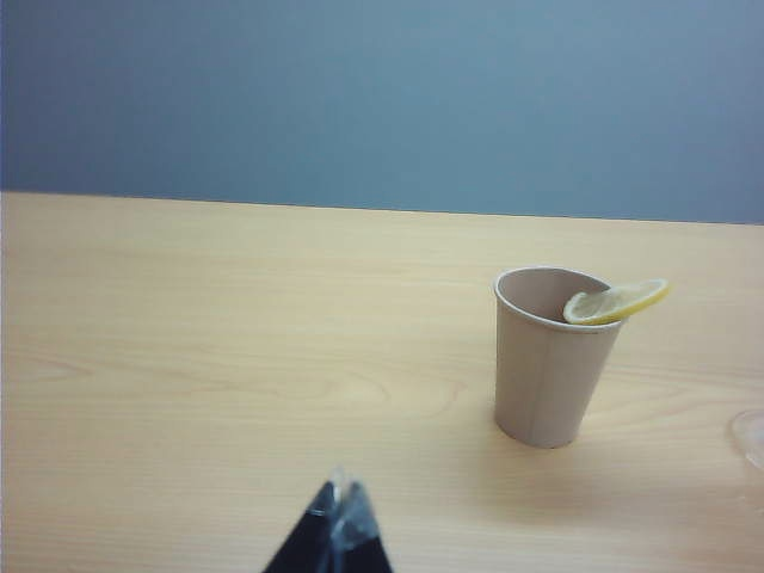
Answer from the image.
**Question:** By how much, and which way, is the cup near <550, 358> off to the side of the gripper?
**Answer:** right by 94 mm

**Question:** how far do the fingers have to go forward to get to the cup near <550, 358>
**Answer:** 177 mm

